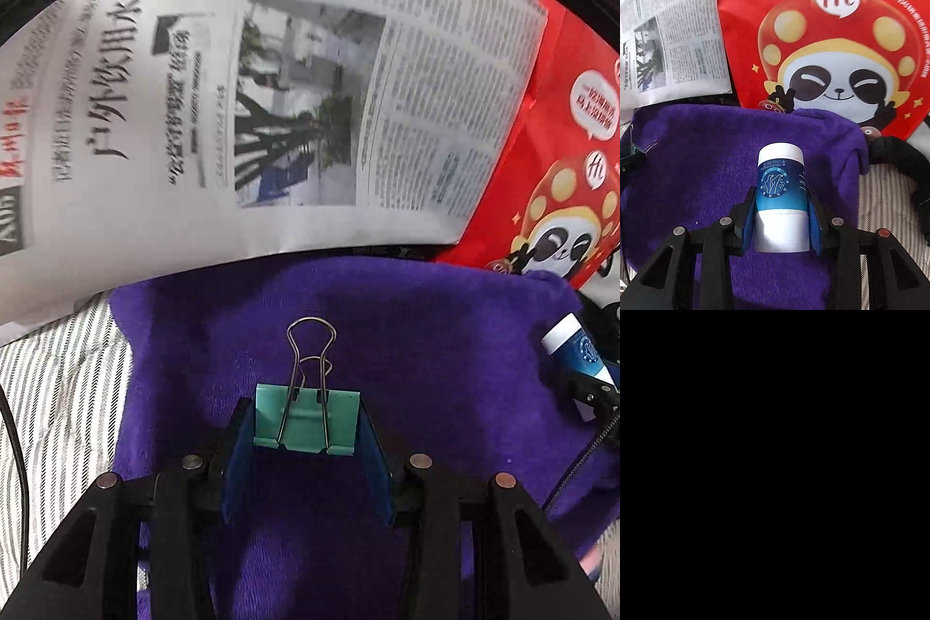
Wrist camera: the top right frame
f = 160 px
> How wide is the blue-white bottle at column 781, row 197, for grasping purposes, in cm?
3.3 cm
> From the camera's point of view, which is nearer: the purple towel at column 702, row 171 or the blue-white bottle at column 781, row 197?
The blue-white bottle
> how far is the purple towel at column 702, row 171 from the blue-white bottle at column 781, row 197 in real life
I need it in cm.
11.5 cm
